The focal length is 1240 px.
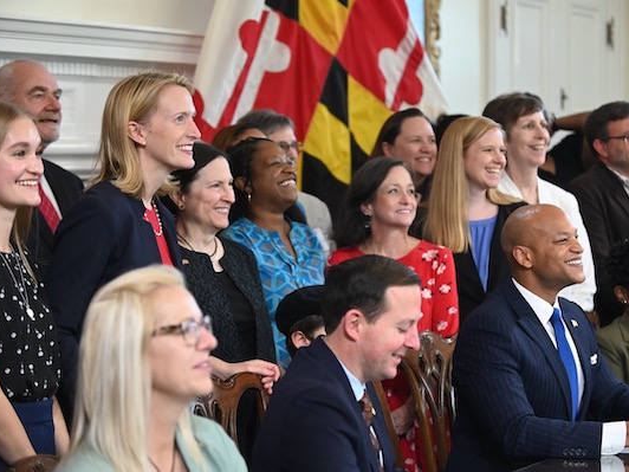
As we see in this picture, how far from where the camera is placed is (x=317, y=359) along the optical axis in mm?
2662

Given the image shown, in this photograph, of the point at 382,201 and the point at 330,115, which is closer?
the point at 382,201

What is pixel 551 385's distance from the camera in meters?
3.22

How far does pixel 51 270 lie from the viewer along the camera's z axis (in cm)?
286

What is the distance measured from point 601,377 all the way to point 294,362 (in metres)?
1.11

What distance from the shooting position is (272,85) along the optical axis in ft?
17.0

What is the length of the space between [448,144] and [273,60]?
1136 mm

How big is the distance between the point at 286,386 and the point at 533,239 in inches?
43.6

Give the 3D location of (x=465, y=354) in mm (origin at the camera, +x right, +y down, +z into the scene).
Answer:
(395, 309, 3255)

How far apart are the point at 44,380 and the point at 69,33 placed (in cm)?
226

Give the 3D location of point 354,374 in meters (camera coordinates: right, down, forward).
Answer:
(0.09, 0.30, 2.68)

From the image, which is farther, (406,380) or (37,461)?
(406,380)

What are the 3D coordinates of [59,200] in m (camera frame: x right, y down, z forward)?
(-0.80, -0.11, 3.90)

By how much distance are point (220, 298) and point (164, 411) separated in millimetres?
1438

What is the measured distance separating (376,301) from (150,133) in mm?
763

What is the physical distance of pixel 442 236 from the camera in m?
4.19

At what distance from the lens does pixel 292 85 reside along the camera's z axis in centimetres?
524

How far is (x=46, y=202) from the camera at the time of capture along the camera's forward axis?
382 cm

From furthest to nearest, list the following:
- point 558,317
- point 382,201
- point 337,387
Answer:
point 382,201 → point 558,317 → point 337,387

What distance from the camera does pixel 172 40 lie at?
199 inches

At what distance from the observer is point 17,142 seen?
2.66 m

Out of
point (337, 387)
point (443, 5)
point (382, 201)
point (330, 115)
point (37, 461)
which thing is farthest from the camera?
point (443, 5)

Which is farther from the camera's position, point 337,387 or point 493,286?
point 493,286
